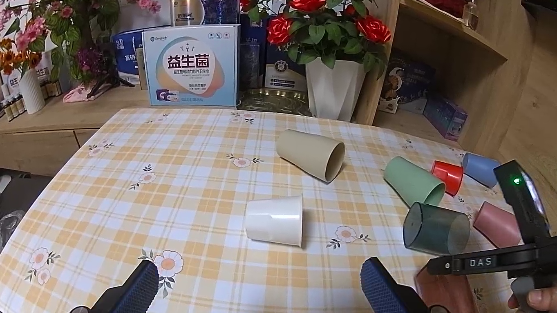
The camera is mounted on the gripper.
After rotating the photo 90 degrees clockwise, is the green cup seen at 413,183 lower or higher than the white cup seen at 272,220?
Lower.
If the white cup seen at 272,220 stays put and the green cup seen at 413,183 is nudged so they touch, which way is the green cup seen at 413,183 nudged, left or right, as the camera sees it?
Left.
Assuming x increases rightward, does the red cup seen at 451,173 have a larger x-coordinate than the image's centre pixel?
Yes.
